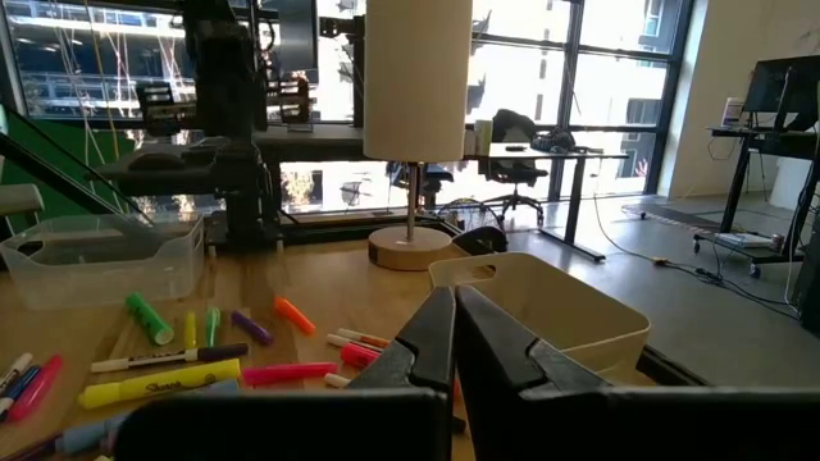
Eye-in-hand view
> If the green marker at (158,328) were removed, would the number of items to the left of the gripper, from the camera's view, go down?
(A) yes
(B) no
A
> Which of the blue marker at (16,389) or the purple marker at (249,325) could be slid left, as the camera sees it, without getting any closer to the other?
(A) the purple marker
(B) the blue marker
B
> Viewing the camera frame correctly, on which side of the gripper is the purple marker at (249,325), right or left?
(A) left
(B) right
A
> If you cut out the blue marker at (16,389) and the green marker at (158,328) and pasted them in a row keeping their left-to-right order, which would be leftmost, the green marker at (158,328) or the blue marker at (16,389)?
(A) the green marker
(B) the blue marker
B
